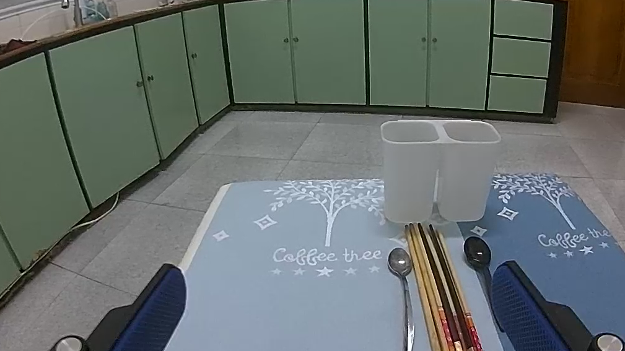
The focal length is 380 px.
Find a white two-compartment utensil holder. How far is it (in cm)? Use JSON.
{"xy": [425, 155], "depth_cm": 44.6}
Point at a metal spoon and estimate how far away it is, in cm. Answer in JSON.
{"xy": [398, 261], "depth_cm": 42.1}
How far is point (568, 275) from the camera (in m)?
0.376
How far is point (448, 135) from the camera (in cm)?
45.2
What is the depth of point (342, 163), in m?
1.771
